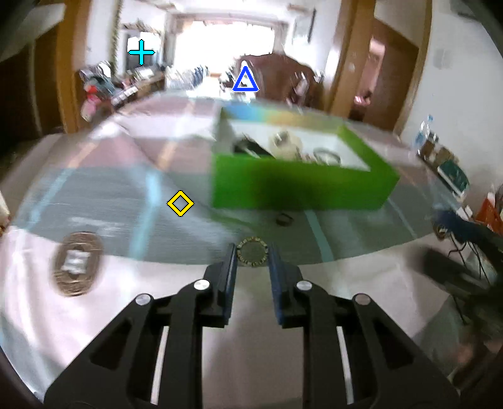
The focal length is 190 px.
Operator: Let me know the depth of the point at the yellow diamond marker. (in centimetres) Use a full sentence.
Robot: In this image, the depth of the point at the yellow diamond marker is roughly 21.9 cm.
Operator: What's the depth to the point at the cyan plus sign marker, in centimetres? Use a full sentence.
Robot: The distance from the camera to the point at the cyan plus sign marker comes out to 286.7 cm.
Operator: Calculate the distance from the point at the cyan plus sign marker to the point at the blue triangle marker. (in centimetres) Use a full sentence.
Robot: The 3D distance between the point at the cyan plus sign marker and the point at the blue triangle marker comes to 408.1 cm.
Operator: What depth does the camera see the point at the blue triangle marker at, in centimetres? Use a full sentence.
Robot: From where the picture was taken, the point at the blue triangle marker is about 95.3 cm away.
